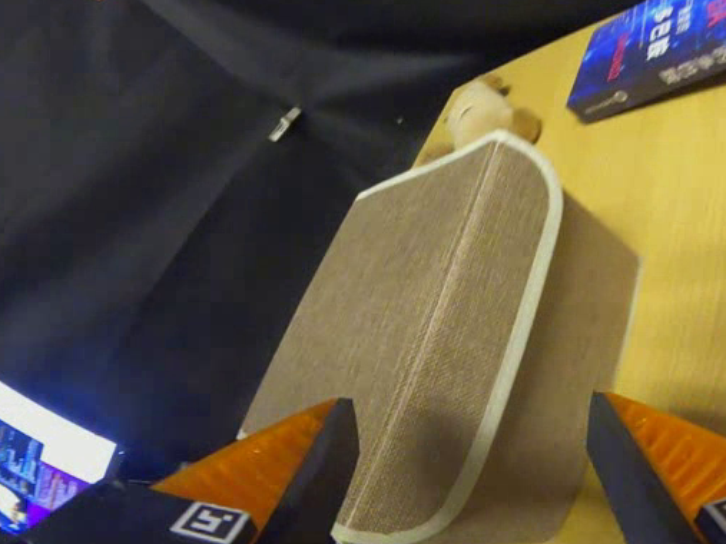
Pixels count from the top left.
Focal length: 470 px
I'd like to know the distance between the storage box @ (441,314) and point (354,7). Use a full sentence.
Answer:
The estimated distance from point (354,7) to the storage box @ (441,314) is 35.9 inches.
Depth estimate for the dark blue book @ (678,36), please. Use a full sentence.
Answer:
The range from the camera to the dark blue book @ (678,36) is 12.7 inches.
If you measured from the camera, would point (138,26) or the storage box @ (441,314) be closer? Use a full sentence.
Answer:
For point (138,26) versus the storage box @ (441,314), closer to the camera is the storage box @ (441,314).
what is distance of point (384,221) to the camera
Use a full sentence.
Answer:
From the lens, point (384,221) is about 13.5 inches away.
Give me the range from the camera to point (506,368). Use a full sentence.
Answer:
From the viewpoint of this photo, point (506,368) is 9.1 inches away.
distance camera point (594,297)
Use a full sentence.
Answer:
The depth at point (594,297) is 11.0 inches.
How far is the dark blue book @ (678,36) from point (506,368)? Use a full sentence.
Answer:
Going straight from the dark blue book @ (678,36) to point (506,368) covers 15.7 inches.
